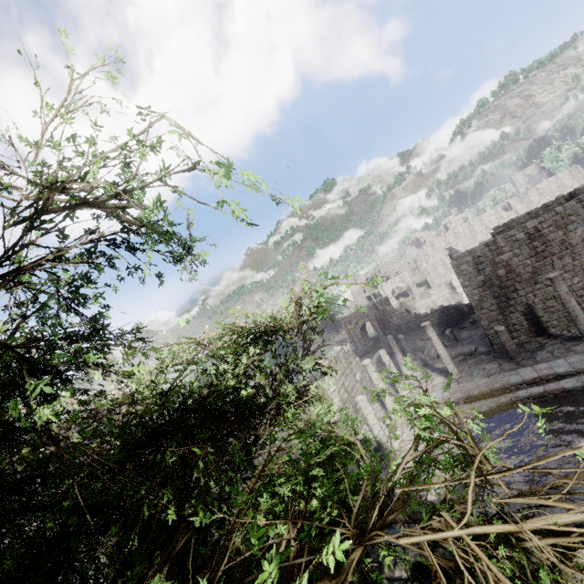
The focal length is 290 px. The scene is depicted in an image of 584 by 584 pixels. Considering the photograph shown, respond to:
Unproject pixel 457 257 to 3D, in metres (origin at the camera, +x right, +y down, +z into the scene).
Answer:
(11.31, -2.34, 19.94)

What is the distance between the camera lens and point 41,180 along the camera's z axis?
1.65 meters

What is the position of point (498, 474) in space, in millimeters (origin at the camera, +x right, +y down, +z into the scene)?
(794, 699, 1121)

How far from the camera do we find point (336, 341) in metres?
71.6

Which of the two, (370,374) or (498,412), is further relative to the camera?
(370,374)

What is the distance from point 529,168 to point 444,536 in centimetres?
10358

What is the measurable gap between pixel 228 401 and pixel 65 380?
9.87ft

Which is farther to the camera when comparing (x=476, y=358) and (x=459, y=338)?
(x=459, y=338)

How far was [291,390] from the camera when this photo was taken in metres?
3.07

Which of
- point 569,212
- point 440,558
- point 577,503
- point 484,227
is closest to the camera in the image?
point 440,558

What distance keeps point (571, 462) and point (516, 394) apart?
16.8 feet

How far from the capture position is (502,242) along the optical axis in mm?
18812

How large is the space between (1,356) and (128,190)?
4.00 feet

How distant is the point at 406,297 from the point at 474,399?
2331 inches

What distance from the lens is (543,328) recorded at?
61.1ft

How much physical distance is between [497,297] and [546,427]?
9.73 m

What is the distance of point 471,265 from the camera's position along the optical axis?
1936 cm

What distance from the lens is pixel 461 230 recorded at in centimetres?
6150

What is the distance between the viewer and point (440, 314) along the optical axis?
98.0 ft

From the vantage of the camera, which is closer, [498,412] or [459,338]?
[498,412]

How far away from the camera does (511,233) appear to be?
60.8ft

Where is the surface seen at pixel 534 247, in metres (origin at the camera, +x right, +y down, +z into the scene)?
(15.08, -2.75, 18.17)

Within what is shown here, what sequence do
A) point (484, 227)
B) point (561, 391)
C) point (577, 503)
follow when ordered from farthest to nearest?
1. point (484, 227)
2. point (561, 391)
3. point (577, 503)
